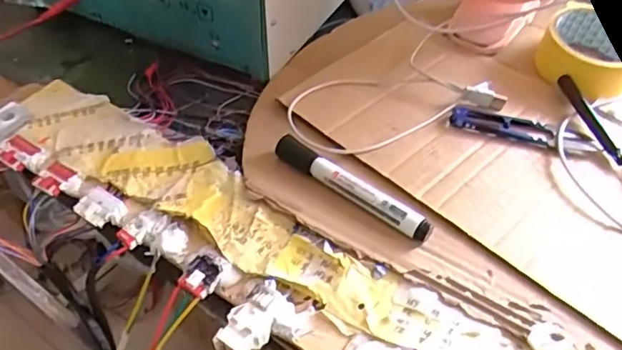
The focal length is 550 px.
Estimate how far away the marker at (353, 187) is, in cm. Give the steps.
Edges: (277, 142), (429, 236)
True size across the line of sight: about 13.0 cm
Size in pixels = sqrt((429 - 277)^2 + (236 - 142)^2) = 179 px
Depth = focal length * true size / size in pixels = 550 * 13.0 / 179 = 39.9 cm
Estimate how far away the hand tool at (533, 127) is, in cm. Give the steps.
Edges: (450, 114), (600, 147)
True size across the line of sight: about 12.8 cm
Size in pixels = sqrt((600 - 450)^2 + (147 - 114)^2) = 154 px
Depth = focal length * true size / size in pixels = 550 * 12.8 / 154 = 45.7 cm
